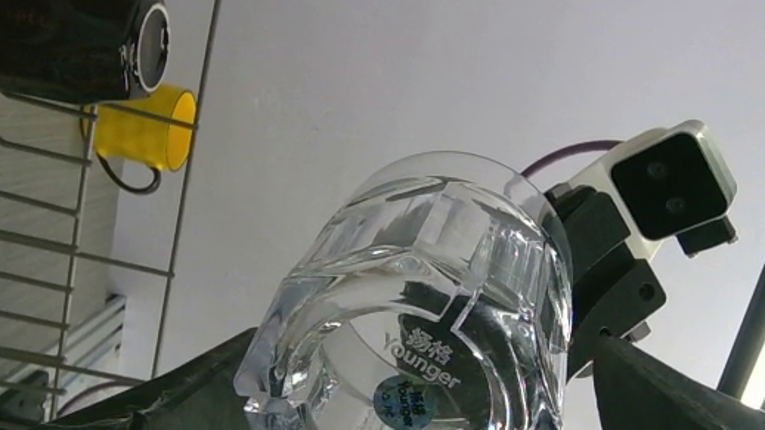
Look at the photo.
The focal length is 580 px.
the black mug side relative to gripper (left/right)	Left
the black mug forward distance from tips along the gripper's axis	18 centimeters
